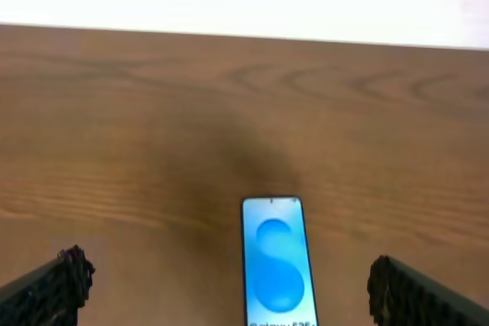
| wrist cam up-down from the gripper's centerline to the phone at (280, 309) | 20.0 cm down. |
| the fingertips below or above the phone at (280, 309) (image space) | Above. |
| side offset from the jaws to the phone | 5.4 cm to the right. |
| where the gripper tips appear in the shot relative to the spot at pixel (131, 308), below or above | Above. |
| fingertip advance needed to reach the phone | 14.4 cm. |
